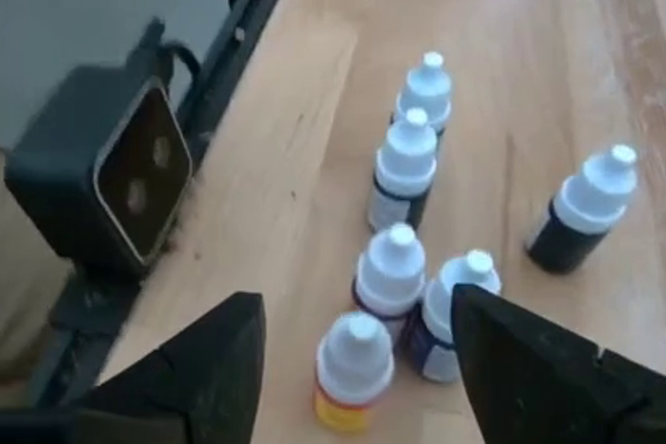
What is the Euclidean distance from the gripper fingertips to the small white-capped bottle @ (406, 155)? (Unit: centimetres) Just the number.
6

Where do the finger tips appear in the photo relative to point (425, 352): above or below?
above

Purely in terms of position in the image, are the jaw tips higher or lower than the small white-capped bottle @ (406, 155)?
lower

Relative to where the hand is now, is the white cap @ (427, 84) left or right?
right

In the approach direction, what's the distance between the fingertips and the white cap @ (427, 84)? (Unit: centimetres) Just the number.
7

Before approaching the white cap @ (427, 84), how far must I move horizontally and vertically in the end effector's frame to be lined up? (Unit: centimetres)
3 right and 4 up

